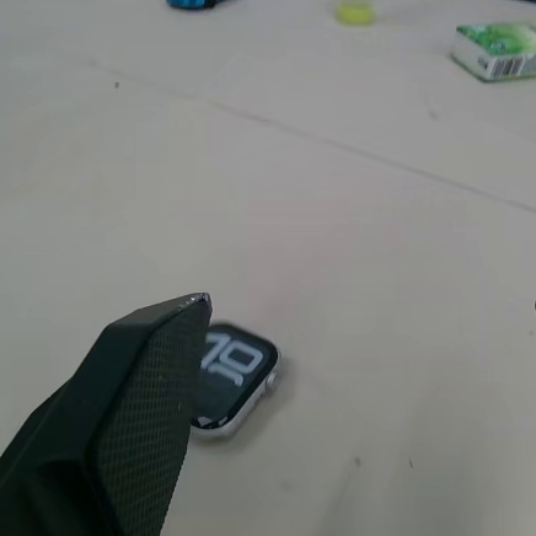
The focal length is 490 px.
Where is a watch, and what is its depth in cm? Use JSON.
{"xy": [240, 364], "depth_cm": 16.8}
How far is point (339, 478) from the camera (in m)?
0.16
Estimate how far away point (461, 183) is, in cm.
28.6
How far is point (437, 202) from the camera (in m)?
0.27
